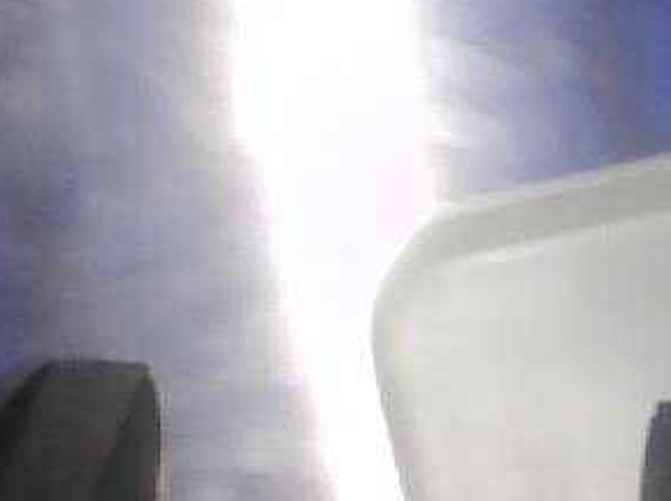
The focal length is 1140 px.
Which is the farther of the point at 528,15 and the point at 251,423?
the point at 528,15

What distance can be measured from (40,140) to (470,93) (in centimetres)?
12.1

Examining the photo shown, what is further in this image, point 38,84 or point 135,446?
point 38,84

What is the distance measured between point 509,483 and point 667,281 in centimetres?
6.6

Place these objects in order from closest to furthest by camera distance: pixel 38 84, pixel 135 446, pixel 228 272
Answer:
pixel 135 446 → pixel 228 272 → pixel 38 84

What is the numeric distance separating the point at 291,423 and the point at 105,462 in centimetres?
19.2

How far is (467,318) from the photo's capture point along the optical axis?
11.61 inches

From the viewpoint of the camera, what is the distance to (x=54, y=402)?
108 mm

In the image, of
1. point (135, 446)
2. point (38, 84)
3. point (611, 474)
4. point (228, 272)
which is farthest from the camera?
point (38, 84)

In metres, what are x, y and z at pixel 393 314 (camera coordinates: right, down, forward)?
(0.014, 0.016, 0.295)

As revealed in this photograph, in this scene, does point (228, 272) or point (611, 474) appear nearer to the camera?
point (611, 474)

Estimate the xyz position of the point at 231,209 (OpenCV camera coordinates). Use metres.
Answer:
(-0.029, -0.011, 0.313)

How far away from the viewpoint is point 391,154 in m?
0.316

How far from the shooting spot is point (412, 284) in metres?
0.294

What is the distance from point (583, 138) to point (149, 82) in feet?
0.407

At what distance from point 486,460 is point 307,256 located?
7.1 cm

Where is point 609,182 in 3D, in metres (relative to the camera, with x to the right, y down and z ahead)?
(0.069, -0.017, 0.287)

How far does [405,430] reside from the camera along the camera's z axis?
287 mm

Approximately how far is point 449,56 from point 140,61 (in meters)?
0.089

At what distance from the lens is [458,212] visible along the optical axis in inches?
11.32

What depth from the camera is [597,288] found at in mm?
294

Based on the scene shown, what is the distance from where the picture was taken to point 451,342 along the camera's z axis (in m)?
0.293

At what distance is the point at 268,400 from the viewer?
0.963ft
